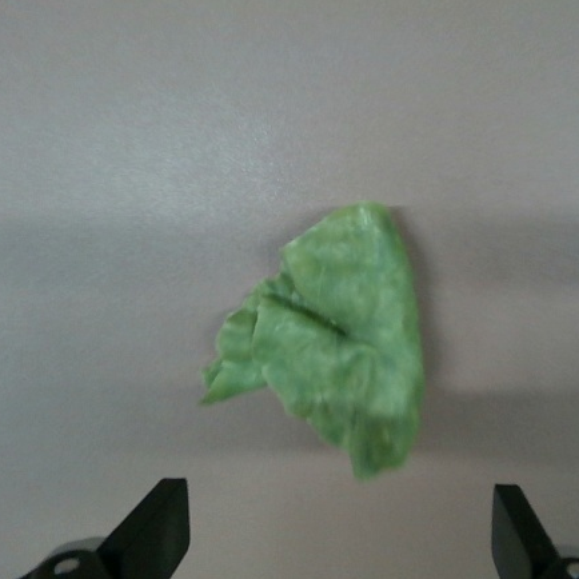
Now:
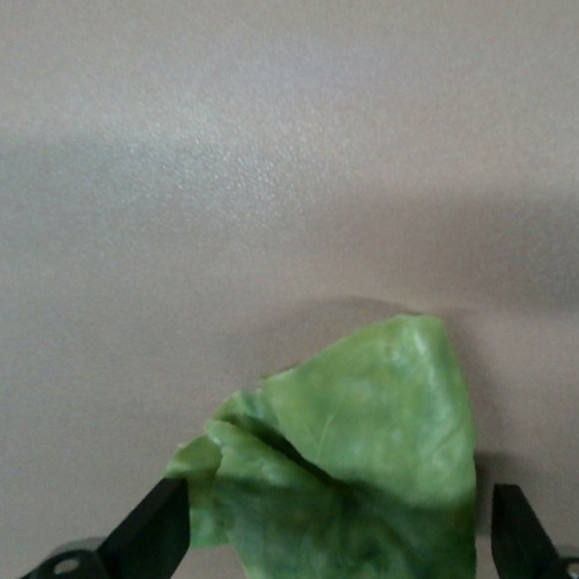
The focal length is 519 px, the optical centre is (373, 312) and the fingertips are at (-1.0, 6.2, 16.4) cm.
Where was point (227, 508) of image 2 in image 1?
[263, 351]
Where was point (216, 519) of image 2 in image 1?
[256, 366]
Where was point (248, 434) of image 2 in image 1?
[273, 300]
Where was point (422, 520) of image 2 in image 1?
[383, 331]
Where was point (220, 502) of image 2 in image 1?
[258, 347]
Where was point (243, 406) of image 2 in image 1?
[268, 288]
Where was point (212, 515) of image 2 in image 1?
[253, 363]
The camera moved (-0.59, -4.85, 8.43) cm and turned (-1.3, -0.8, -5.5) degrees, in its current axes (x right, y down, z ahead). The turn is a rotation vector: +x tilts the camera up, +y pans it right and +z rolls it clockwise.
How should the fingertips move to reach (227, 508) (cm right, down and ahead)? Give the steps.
Same point in image 1: (263, 351)
Lens distortion: small
Corrected for the turn = (263, 351) rotated by (1.3, 0.8, 5.5) degrees = (268, 329)
Shift in y = 329 − 508 = -179 px
Pixels from centre = 329 − 312 = 17 px
Depth = (focal length × move down − pixels from centre × move ahead) / shift = (519 × (-4.85) − 17 × 8.43) / (-179) = (-2517.15 − 143.31) / (-179) = -2660.46 / (-179) = 14.9 cm
Right of the camera = (x − centre x) × depth / focal length = (227 − 373) × 14.9 / 519 = -4.2 cm
Down from the camera = (y − centre y) × depth / focal length = (508 − 312) × 14.9 / 519 = 5.6 cm
Offset = (right, down, depth) − fingertips = (-4.2, 5.6, 14.9) − (-1.0, 6.2, 16.4) = (-3.2, -0.6, -1.5) cm
Between the fingers? maybe
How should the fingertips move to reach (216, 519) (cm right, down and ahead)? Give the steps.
Same point in image 1: (256, 366)
Lens distortion: small
Corrected for the turn = (256, 366) rotated by (1.3, 0.8, 5.5) degrees = (260, 343)
Shift in y = 343 − 519 = -176 px
Pixels from centre = 343 − 312 = 31 px
Depth = (focal length × move down − pixels from centre × move ahead) / shift = (519 × (-4.85) − 31 × 8.43) / (-176) = (-2517.15 − 261.33) / (-176) = -2778.48 / (-176) = 15.8 cm
Right of the camera = (x − centre x) × depth / focal length = (216 − 373) × 15.8 / 519 = -4.8 cm
Down from the camera = (y − centre y) × depth / focal length = (519 − 312) × 15.8 / 519 = 6.3 cm
Offset = (right, down, depth) − fingertips = (-4.8, 6.3, 15.8) − (-1.0, 6.2, 16.4) = (-3.8, 0.1, -0.6) cm
Between the fingers? maybe
